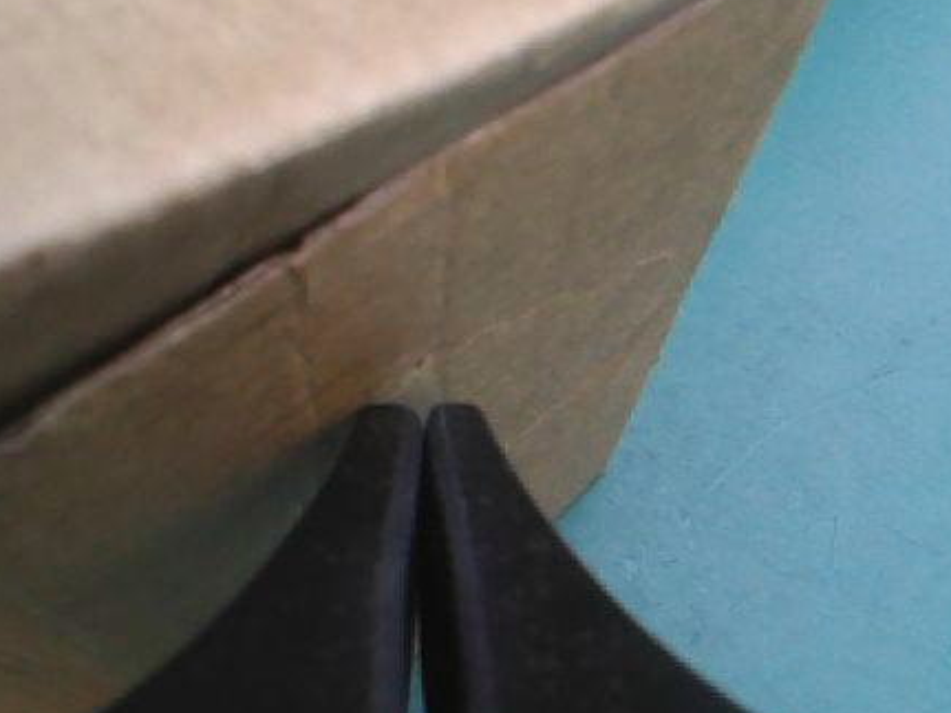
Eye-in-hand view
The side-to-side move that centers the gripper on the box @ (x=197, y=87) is 17 millimetres left.
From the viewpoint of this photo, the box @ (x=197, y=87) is 82 millimetres away.
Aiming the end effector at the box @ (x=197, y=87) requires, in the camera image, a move up.
